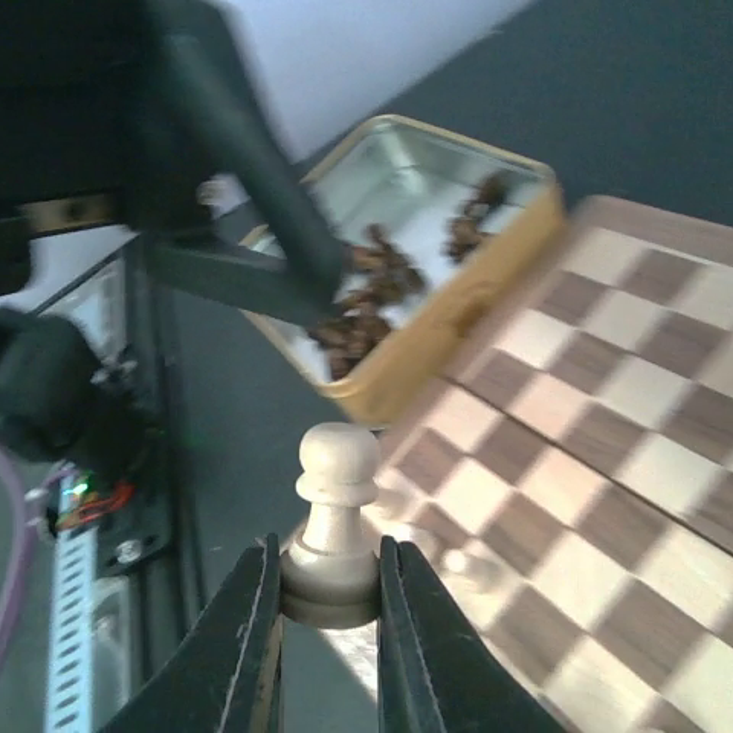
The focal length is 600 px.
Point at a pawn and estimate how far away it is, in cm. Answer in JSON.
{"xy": [329, 565], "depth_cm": 7.9}
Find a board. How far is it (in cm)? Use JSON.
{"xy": [608, 443], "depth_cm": 27.1}
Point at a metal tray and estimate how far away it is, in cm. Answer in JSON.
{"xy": [403, 176], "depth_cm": 48.8}
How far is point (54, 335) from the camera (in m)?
0.382
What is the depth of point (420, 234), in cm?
44.7
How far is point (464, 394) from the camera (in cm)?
32.5
